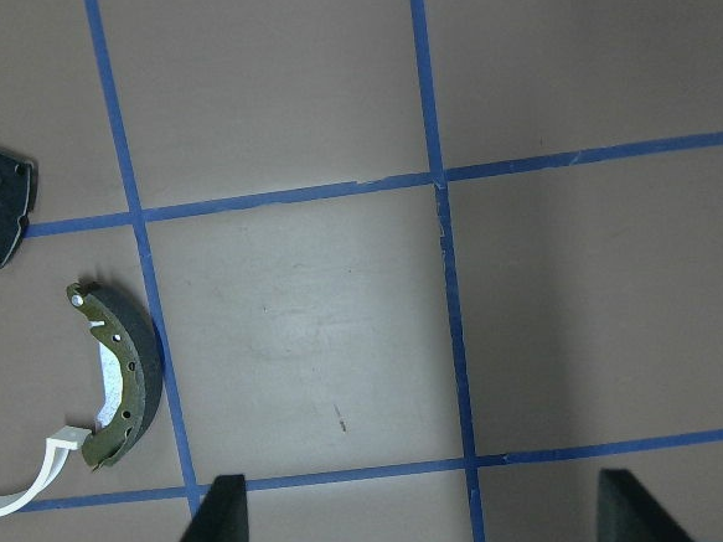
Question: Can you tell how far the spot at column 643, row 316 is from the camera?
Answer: Around 17.7 inches.

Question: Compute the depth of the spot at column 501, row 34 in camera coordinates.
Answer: Its depth is about 16.6 inches.

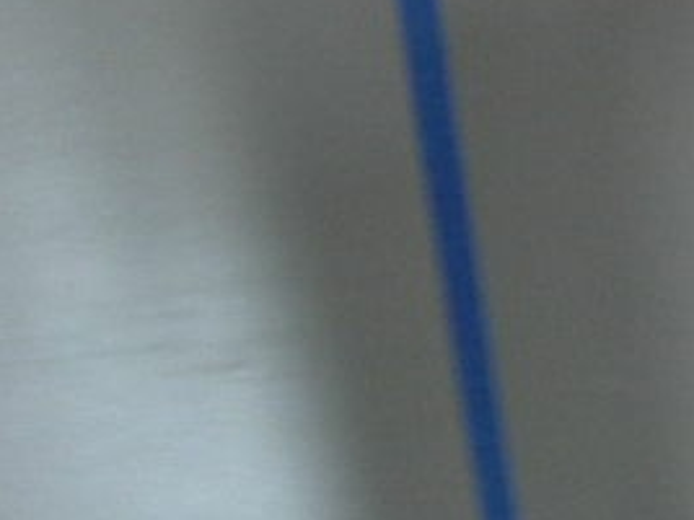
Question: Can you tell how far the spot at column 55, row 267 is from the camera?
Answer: Around 12.0 inches.

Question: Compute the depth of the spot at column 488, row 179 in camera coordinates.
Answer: Its depth is about 11.7 inches.

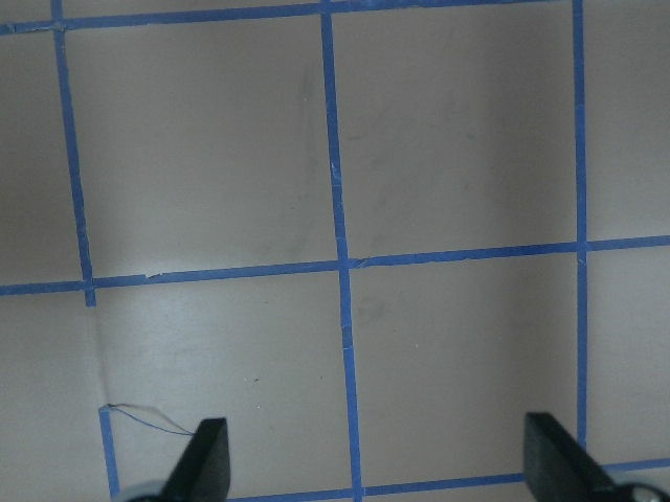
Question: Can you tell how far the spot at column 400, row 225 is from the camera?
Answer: Around 18.7 inches.

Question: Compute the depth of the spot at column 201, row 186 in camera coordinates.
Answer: Its depth is about 18.2 inches.

